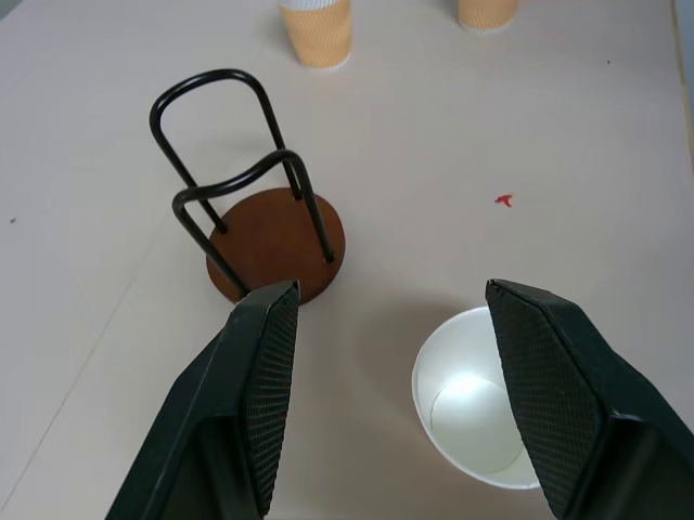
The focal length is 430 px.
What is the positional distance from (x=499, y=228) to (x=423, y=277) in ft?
0.223

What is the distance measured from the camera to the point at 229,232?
340mm

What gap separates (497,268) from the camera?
11.67 inches

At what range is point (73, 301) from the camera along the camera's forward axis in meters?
0.341

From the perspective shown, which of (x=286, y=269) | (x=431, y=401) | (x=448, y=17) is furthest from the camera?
(x=448, y=17)

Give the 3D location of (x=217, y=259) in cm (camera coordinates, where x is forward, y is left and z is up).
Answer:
(27.6, 8.4, 0.2)

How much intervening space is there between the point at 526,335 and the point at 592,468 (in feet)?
0.083

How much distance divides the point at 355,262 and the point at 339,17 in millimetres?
233

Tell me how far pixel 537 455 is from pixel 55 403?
1.115 ft

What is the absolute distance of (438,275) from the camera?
30.1 cm

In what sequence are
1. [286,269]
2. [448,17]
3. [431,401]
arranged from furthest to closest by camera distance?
[448,17] > [286,269] > [431,401]

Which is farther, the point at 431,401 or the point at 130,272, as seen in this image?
the point at 130,272

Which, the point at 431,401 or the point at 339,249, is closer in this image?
the point at 431,401

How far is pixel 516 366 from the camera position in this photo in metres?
0.086

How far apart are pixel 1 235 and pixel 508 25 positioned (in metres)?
0.522

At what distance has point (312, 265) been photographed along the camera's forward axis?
31.2 cm

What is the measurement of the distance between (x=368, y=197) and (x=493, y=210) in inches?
3.80

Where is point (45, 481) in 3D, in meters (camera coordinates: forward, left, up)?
(0.279, 0.200, -0.146)

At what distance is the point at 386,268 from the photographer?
0.310 meters

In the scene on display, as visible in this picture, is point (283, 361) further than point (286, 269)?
No

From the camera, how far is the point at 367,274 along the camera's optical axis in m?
0.310

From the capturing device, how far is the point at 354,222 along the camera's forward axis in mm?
332

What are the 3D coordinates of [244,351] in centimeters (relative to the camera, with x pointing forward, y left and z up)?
(6.8, 1.6, -1.4)
